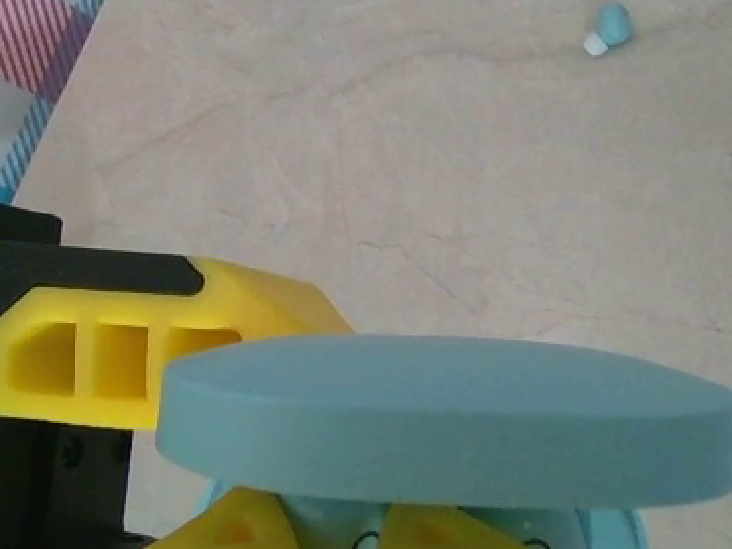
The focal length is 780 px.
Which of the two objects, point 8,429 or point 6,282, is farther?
point 8,429

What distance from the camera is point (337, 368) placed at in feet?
0.25

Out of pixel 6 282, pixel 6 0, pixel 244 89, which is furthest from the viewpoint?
pixel 6 0

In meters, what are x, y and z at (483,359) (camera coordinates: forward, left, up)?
(0.085, -0.013, -0.009)

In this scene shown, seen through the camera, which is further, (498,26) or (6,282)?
(498,26)

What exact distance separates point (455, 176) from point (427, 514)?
0.35 metres

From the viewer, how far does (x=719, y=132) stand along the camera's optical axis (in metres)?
0.36

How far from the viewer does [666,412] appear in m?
0.07

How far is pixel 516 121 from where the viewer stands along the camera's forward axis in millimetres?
416

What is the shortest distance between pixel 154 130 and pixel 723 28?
37.8cm

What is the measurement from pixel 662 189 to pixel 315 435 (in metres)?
0.34

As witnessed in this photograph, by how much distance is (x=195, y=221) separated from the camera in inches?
20.41

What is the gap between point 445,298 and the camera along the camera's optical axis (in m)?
0.41

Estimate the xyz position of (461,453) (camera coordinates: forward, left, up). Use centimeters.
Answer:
(6.4, -0.8, -1.5)

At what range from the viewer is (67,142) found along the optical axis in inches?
24.09

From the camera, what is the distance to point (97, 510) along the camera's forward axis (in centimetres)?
16.1

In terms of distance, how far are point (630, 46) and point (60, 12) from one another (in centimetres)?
50.5
